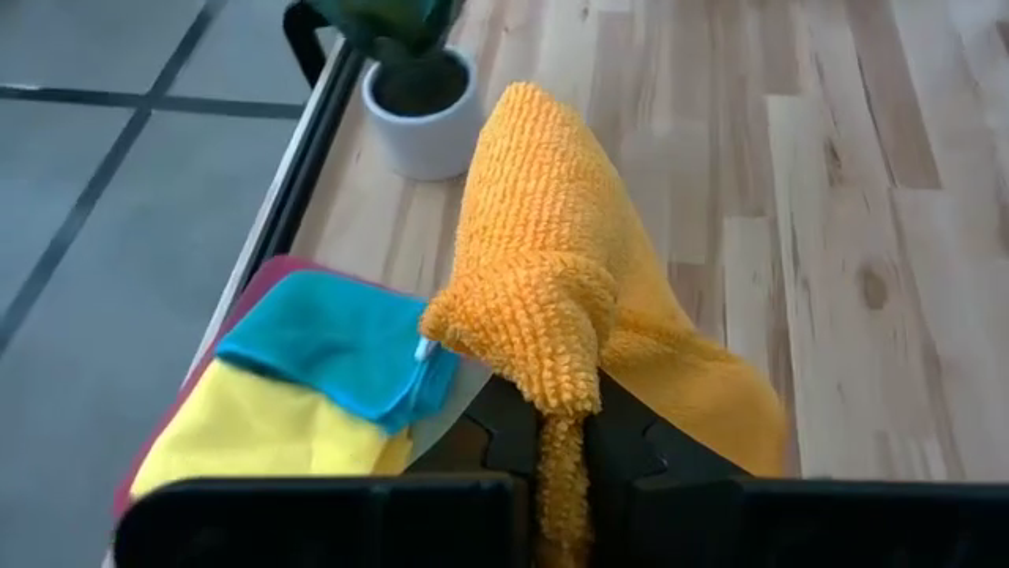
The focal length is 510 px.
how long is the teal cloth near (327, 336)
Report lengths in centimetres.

It's about 13.9cm long.

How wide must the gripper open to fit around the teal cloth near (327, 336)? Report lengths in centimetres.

Maybe 7.7cm.

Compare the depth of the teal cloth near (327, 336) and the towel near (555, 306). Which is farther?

It would be the teal cloth.

